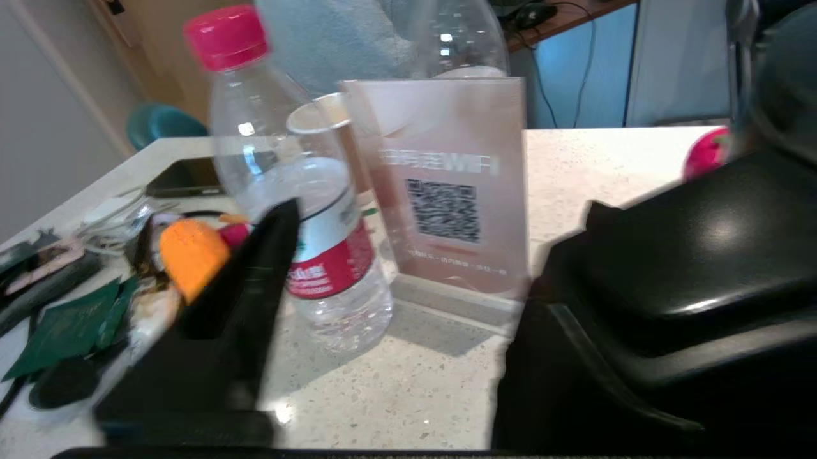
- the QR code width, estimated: 43 mm
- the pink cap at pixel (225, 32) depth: 167 mm
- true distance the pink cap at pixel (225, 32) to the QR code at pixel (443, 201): 139 mm
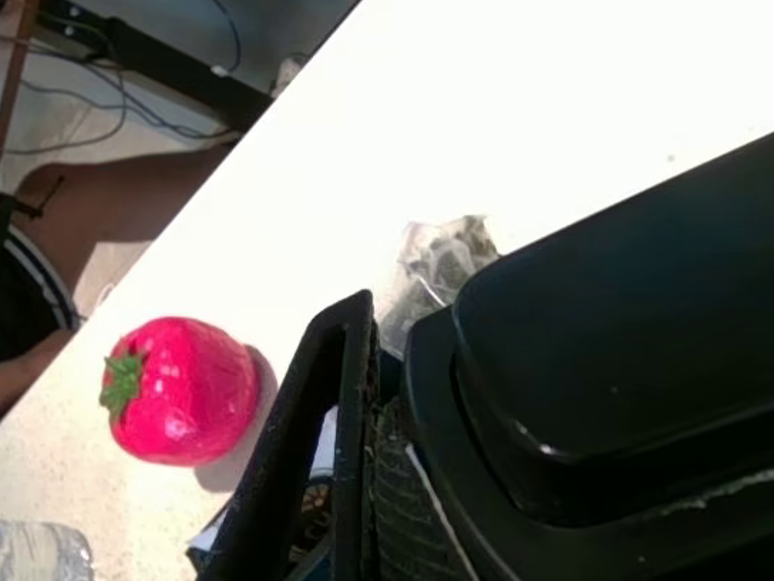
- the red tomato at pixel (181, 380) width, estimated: 78 mm
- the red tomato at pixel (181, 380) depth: 445 mm
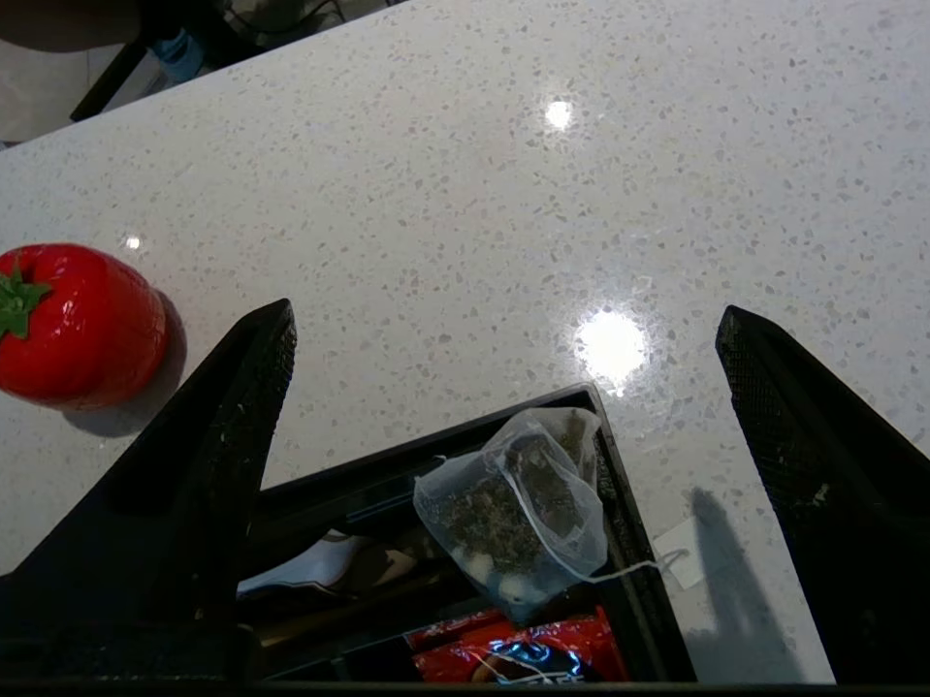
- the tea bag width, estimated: 41 mm
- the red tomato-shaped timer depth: 254 mm
